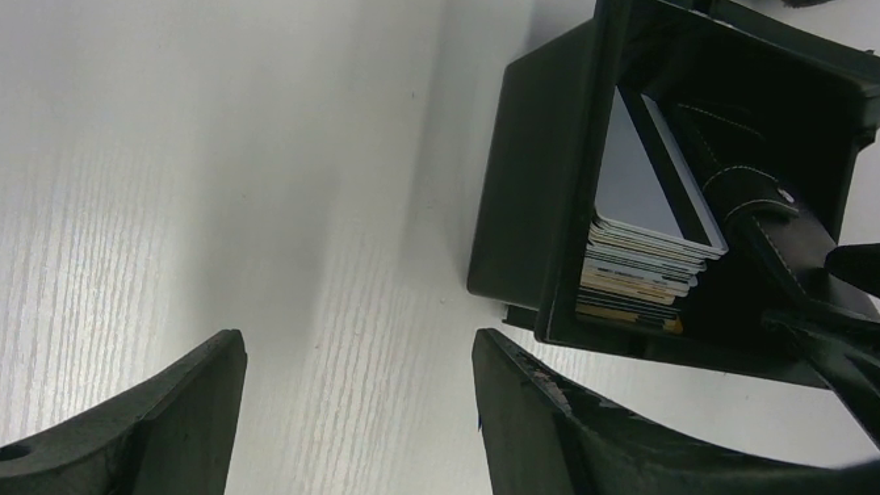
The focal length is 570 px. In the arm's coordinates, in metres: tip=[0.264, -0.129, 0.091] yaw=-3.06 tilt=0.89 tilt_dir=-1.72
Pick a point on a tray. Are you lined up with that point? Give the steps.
Tray: pixel (515, 176)
Going straight down, the gripper lands at: (304, 312)
Offset right in the picture ≈ 0.076 m
Offset up in the picture ≈ 0.052 m
Picture right, in the arm's axes = (cos(yaw), sin(yaw)) = (cos(-3.06), sin(-3.06)) = (-0.997, -0.082)
Picture up, in the arm's axes = (-sin(yaw), cos(yaw)) = (0.082, -0.997)
Move = offset right × picture right + offset up × picture up = 0.076 × (-0.997, -0.082) + 0.052 × (0.082, -0.997) = (-0.072, -0.058) m
New position = tip + move = (0.264, -0.129) + (-0.072, -0.058) = (0.192, -0.187) m
Length of the move = √((-0.072)² + (-0.058)²) = 0.092 m
Lined up (within 0.02 m)? 0.092 ≥ 0.02, so no
